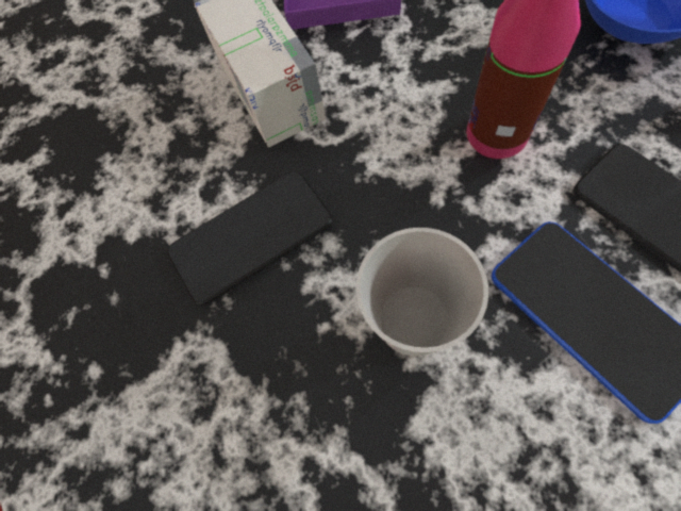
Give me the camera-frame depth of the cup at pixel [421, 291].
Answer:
Around 39.2 cm.
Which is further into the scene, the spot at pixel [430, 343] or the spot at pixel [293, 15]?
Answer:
The spot at pixel [293, 15].
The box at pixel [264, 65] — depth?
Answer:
Around 40.7 cm.
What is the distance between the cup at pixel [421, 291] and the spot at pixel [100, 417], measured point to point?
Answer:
Around 28.1 cm.
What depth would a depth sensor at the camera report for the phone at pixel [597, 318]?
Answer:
Around 36.7 cm.
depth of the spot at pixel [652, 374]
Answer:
Around 34.8 cm.
